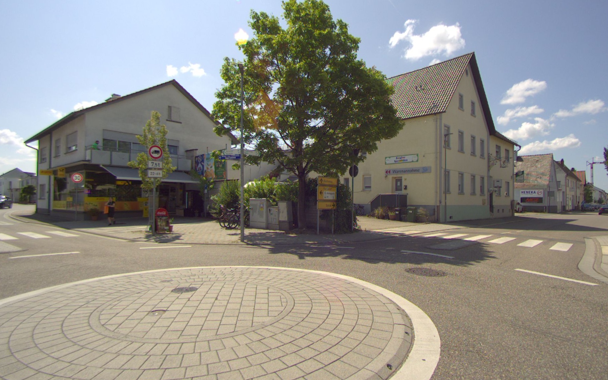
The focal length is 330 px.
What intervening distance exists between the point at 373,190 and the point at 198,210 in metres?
14.5

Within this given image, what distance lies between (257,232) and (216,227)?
10.4 feet

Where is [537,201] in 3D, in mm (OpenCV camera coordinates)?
(36982, 1753, 51520)

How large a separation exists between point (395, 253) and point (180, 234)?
8.92 metres

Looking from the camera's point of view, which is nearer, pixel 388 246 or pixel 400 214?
pixel 388 246

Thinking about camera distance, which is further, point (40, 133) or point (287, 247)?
point (40, 133)

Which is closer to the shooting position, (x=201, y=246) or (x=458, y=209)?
(x=201, y=246)

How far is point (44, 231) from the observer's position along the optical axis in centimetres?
1411

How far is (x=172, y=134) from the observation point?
2632 centimetres

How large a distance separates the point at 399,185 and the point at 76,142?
2375 cm

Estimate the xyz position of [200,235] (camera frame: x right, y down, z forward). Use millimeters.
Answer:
(-4098, 1757, 13144)

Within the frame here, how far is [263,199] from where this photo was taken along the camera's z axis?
16.9 metres

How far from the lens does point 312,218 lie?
1644cm

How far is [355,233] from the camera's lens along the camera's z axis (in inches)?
576

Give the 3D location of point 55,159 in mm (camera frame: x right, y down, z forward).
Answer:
(-19477, -2266, 26197)

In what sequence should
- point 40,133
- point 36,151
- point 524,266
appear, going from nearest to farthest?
point 524,266 < point 40,133 < point 36,151

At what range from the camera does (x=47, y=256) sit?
318 inches

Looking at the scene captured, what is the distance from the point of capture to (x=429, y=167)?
81.3 feet

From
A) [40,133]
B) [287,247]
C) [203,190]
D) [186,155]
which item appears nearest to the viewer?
[287,247]

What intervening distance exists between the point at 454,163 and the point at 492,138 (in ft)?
33.0

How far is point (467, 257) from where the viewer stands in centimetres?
870

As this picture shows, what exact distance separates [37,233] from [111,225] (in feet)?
12.4

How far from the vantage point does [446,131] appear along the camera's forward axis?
2448 cm
